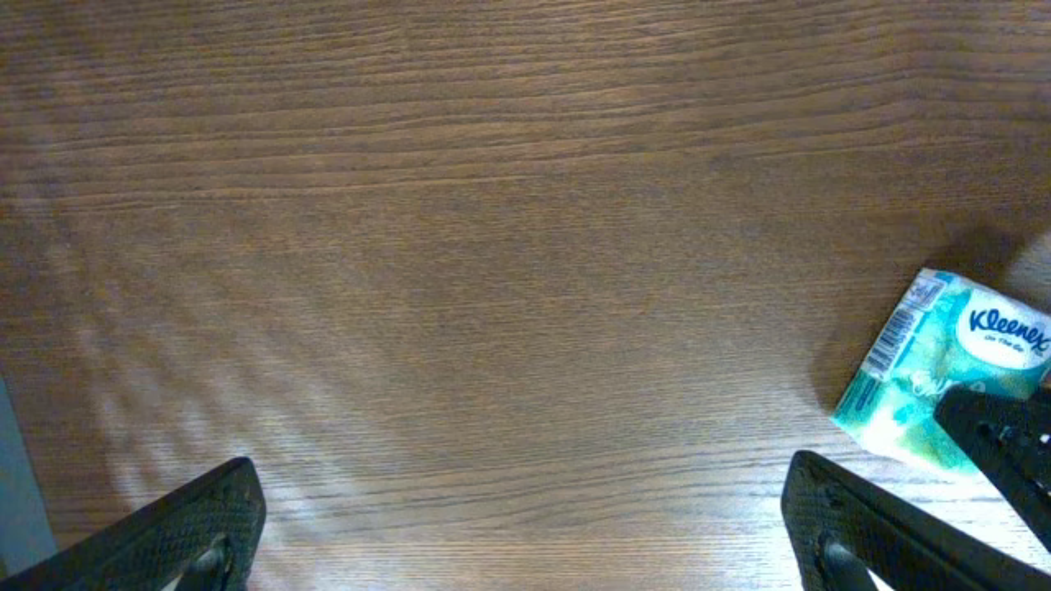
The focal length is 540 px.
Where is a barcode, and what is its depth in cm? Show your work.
Pixel: (890, 342)
Opposite edges: (874, 372), (909, 309)
Apparent size = √((909 - 874)² + (372 - 309)²) = 72 px
Physical size ≈ 2.9 cm
Distance from the camera = focal length × physical size / apparent size = 540 × 2.9 / 72 = 21.8 cm
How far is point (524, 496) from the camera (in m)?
0.260
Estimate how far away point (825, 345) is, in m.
0.232
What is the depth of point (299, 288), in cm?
23.8
